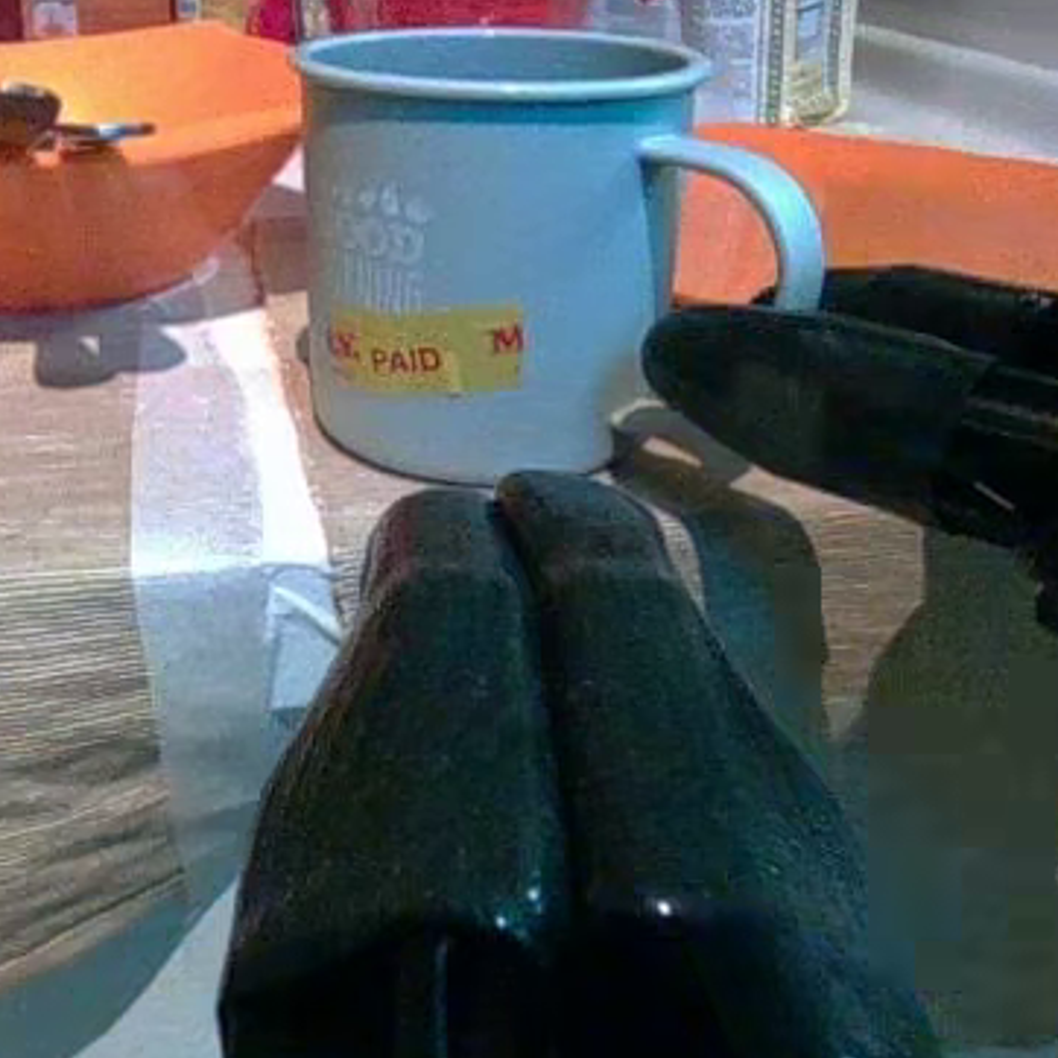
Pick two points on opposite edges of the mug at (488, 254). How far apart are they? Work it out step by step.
Physical size ≈ 9.7 cm
Endpoints: (311, 263), (819, 239)
Apparent size = sqrt((819 - 311)^2 + (263 - 239)^2) = 509 px
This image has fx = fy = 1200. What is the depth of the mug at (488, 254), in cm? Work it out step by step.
Distance from the camera = focal length * physical size / apparent size = 1200 * 9.7 / 509 = 22.9 cm
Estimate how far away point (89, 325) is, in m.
0.308
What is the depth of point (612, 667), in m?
0.068
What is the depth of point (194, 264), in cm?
33.9
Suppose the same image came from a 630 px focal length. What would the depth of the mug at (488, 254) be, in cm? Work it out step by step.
Distance from the camera = focal length * physical size / apparent size = 630 * 9.7 / 509 = 12.0 cm
